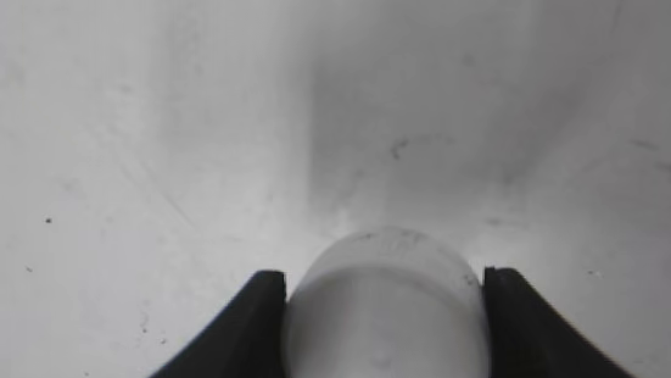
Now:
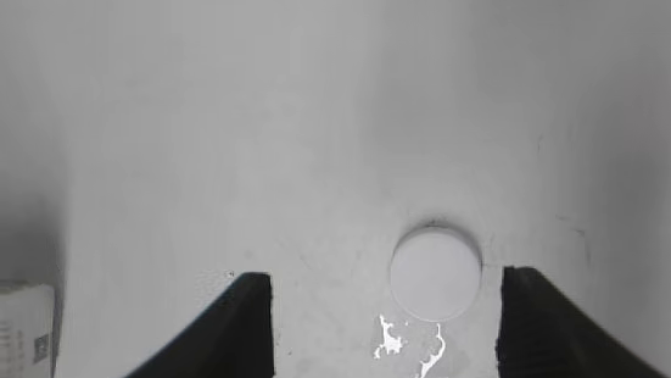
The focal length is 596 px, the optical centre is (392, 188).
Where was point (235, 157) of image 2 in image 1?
[13, 7]
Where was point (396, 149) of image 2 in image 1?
[332, 0]
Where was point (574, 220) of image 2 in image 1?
[668, 150]
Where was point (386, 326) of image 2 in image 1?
hidden
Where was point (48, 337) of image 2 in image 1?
out of view
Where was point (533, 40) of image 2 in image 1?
out of view
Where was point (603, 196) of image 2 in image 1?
out of view
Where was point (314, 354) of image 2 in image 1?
hidden
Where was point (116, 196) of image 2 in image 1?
out of view
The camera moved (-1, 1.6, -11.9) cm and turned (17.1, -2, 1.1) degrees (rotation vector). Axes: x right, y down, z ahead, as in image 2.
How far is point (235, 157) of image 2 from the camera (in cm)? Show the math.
Match in image 1: (13, 7)
Lens distortion: small
Corrected for the turn = (13, 7) rotated by (-17.1, 2, -1.1) degrees = (55, 198)
Parallax in x = 55 - 235 = -180 px
Pixels from centre = 55 - 392 = -337 px
Depth = (focal length * move right - pixels from centre * move ahead) / parallax = (596 * (-1) - (-337) * (-11.9)) / (-180) = (-596 - 4010.3) / (-180) = -4606.3 / (-180) = 25.6 cm
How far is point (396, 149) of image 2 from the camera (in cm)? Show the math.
Match in image 1: (332, 0)
Lens distortion: small
Corrected for the turn = (332, 0) rotated by (-17.1, 2, -1.1) degrees = (354, 185)
Parallax in x = 354 - 396 = -42 px
Pixels from centre = 354 - 392 = -38 px
Depth = (focal length * move right - pixels from centre * move ahead) / parallax = (596 * (-1) - (-38) * (-11.9)) / (-42) = (-596 - 452.2) / (-42) = -1048.2 / (-42) = 25.0 cm
